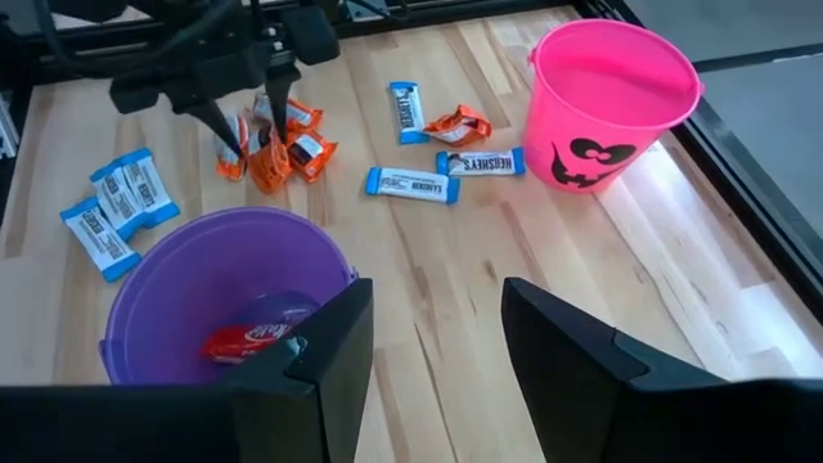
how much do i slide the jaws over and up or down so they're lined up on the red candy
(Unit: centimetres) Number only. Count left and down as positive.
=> (+15.0, +14.5)
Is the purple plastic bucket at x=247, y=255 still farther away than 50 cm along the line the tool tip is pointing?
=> no
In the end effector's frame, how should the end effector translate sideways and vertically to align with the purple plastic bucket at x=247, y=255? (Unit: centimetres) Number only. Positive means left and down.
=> (+13.5, +7.5)
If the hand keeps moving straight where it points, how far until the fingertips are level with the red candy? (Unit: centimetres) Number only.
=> 18.3
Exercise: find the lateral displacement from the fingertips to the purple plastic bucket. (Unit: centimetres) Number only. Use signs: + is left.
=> +13.5
